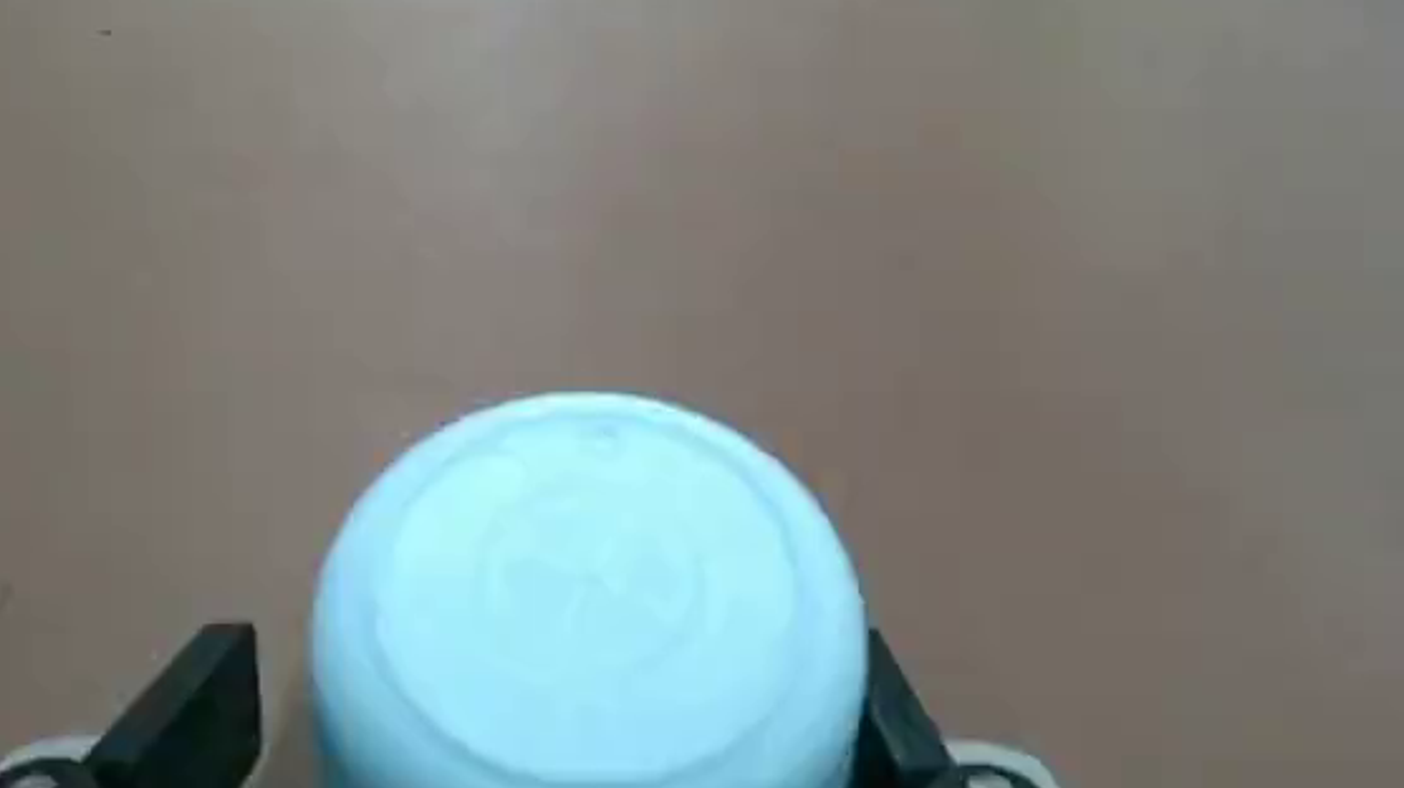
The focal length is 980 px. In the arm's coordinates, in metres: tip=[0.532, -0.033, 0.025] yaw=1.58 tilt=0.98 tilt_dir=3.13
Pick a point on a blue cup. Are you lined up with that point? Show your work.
Blue cup: at (594, 614)
Where the gripper would land if lowered straight down: (548, 642)
Offset right in the picture: about 0.008 m
Offset up in the picture: about -0.027 m, after correcting for the viewing angle (in raw pixels, the point is above the landing spot)
Picture right, in the arm's axes = (cos(yaw), sin(yaw)) = (cos(1.58), sin(1.58)) = (-0.009, 1.000)
Picture up, in the arm's axes = (-sin(yaw), cos(yaw)) = (-1.000, -0.009)
Move = offset right * picture right + offset up * picture up = 0.008 * (-0.009, 1.000) + (-0.027) * (-1.000, -0.009) = (0.027, 0.008) m
New position = tip + move = (0.532, -0.033) + (0.027, 0.008) = (0.559, -0.025) m
Length of the move = sqrt(0.027^2 + 0.008^2) = 0.028 m
Lined up (within 0.02 m)? 0.028 >= 0.02, so no
